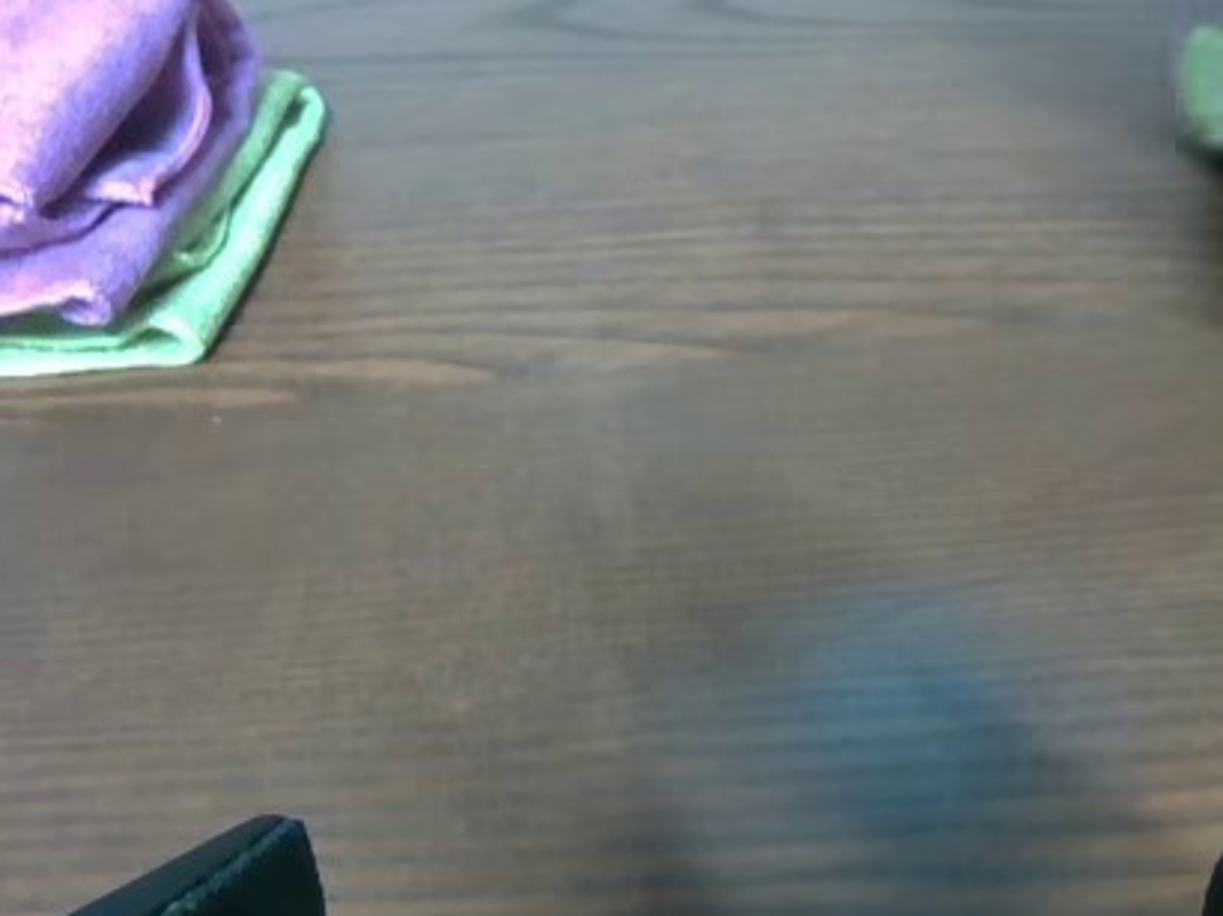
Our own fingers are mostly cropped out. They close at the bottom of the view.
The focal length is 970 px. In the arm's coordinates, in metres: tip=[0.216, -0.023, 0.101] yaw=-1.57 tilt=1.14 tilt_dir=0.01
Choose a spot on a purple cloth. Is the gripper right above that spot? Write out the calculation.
Purple cloth: at (34, 126)
Where the gripper would land: below the image
Gap right in the image ~ -0.198 m
Gap up in the image ~ 0.216 m
Image right, in the arm's axes = (cos(yaw), sin(yaw)) = (cos(-1.57), sin(-1.57)) = (0.001, -1.000)
Image up, in the arm's axes = (-sin(yaw), cos(yaw)) = (1.000, 0.001)
Move = gap right * image right + gap up * image up = -0.198 * (0.001, -1.000) + 0.216 * (1.000, 0.001) = (0.216, 0.198) m
Goal = tip + move = (0.216, -0.023) + (0.216, 0.198) = (0.432, 0.175) m
Length of the move = sqrt(0.216**2 + 0.198**2) = 0.293 m
Lined up (within 0.02 m)? 0.293 >= 0.02, so no
